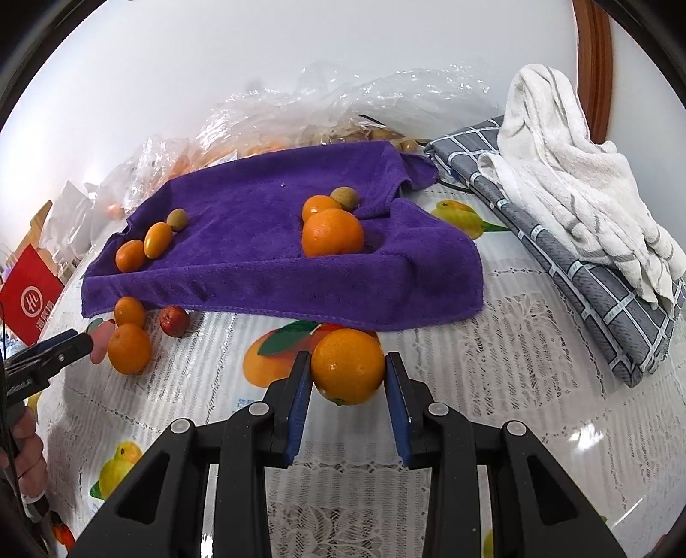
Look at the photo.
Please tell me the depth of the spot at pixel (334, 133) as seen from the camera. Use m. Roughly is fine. 0.31 m.
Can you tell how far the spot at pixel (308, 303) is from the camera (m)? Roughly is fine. 0.16 m.
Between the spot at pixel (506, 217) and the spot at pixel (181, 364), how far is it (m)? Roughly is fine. 0.28 m.
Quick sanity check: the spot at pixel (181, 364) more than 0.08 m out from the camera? Yes.
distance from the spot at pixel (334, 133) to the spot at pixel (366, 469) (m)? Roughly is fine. 0.36 m.
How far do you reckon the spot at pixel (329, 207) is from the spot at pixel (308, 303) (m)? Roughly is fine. 0.08 m.
